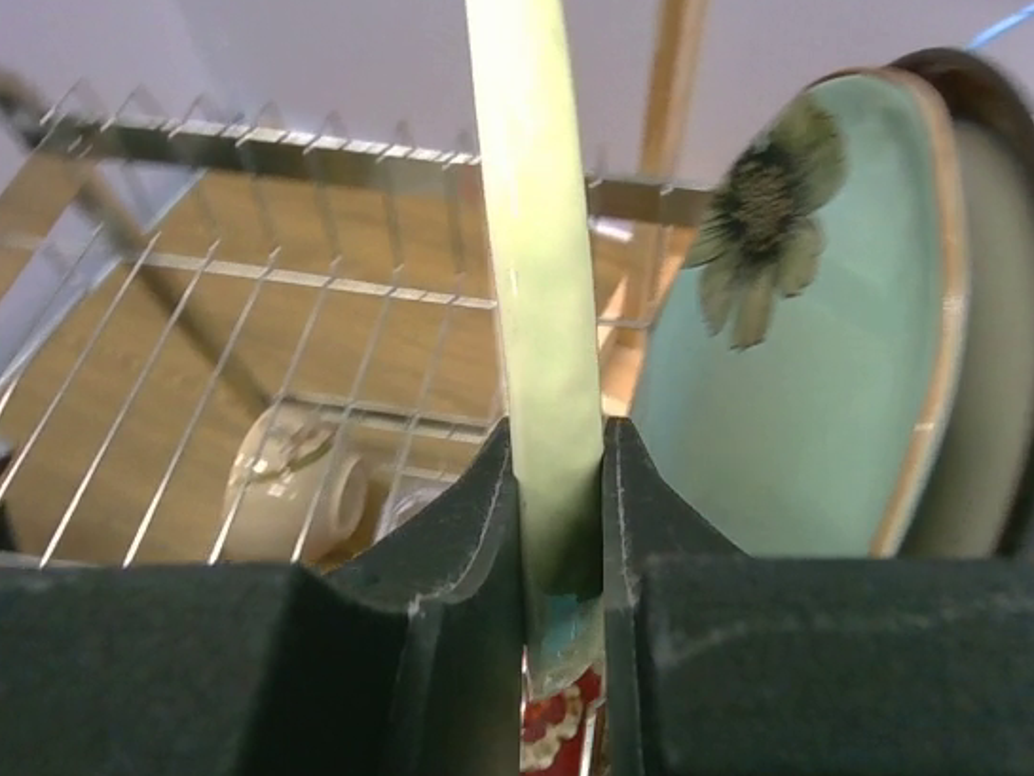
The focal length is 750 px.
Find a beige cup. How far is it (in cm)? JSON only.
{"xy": [304, 456], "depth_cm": 49.9}
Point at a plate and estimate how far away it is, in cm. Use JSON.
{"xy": [797, 437], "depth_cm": 19.8}
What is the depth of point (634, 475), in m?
0.109
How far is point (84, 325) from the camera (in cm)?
71.2
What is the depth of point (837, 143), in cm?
22.0
